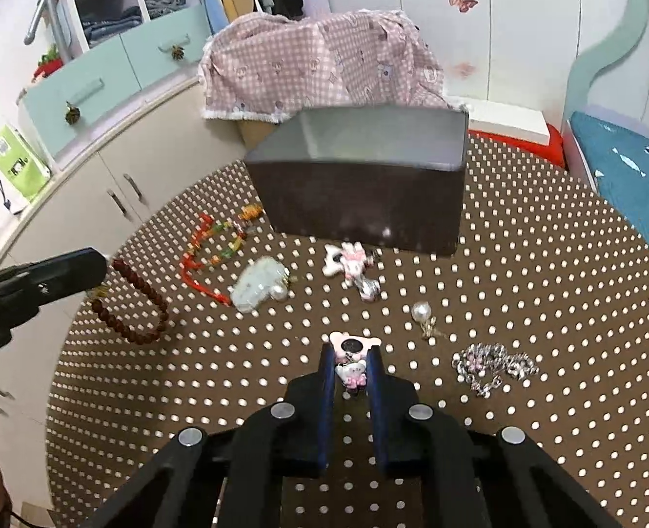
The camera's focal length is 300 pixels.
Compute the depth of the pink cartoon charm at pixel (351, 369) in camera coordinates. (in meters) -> 0.114
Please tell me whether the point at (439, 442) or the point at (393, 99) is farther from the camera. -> point at (393, 99)
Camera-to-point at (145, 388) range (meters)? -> 0.170
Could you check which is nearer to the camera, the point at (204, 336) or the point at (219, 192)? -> point at (204, 336)
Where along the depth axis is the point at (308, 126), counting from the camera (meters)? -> 0.212
